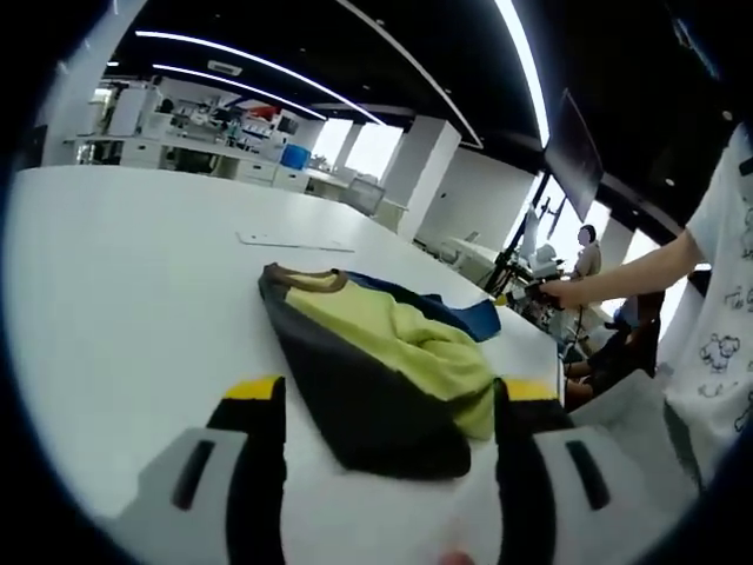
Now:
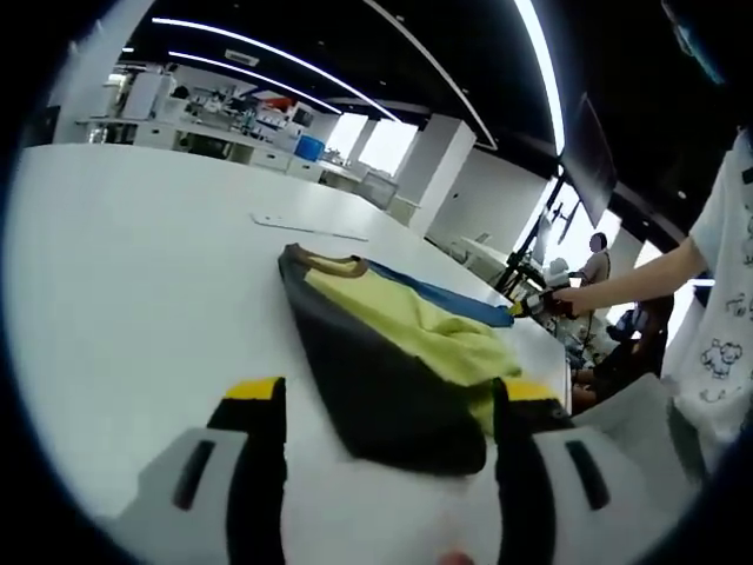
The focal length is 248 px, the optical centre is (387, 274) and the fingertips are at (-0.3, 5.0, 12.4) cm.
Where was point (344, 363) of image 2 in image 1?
[327, 379]
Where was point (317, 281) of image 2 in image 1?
[297, 300]
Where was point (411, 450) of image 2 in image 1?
[399, 461]
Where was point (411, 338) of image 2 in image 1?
[392, 353]
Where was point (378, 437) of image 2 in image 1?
[367, 444]
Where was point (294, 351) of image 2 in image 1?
[279, 366]
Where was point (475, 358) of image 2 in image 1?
[453, 371]
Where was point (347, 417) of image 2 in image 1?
[335, 431]
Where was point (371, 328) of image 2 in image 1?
[351, 345]
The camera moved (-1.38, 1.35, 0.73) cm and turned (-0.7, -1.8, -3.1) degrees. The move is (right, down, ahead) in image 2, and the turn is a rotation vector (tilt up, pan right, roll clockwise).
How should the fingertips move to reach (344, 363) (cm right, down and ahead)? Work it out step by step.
In image 1: (327, 379)
Lens distortion: too large to triangulate
Depth by eye ≈ 19.2 cm
Right of the camera ≈ -3.6 cm
Down from the camera ≈ 7.3 cm
From the fingertips = (right, down, depth) - fingertips = (-3.6, 7.3, 19.2) - (-0.3, 5.0, 12.4) = (-3.3, 2.3, 6.8) cm
Between the fingers? no
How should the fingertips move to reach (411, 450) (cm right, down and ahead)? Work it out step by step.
In image 1: (399, 461)
Lens distortion: too large to triangulate
Depth by eye ≈ 14.8 cm
Right of the camera ≈ 1.8 cm
Down from the camera ≈ 13.0 cm
From the fingertips = (right, down, depth) - fingertips = (1.8, 13.0, 14.8) - (-0.3, 5.0, 12.4) = (2.1, 8.0, 2.4) cm
Between the fingers? no
